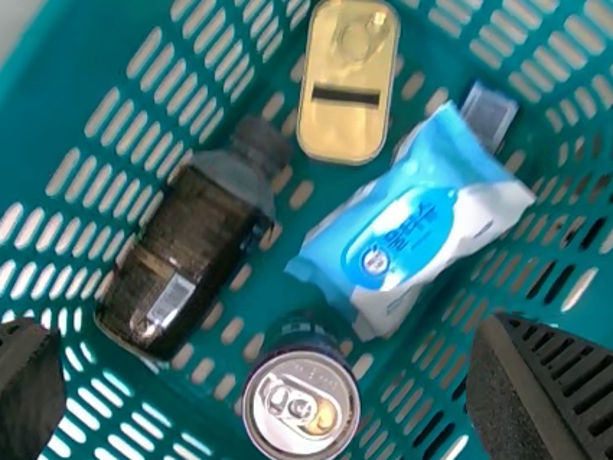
**How long is the light-blue packet located at (446, 198), as best you can tell in inches? Number only.**
5.5

**Could you estimate how far the light-blue packet located at (446, 198) is from the camera in inches? Number only.**
13.1

**open gripper how much for the light-blue packet located at (446, 198) in inches? Number only.**
2.7

**If I'm looking through this camera, how far away is the can located at (299, 403) in inches? Number only.**
10.1

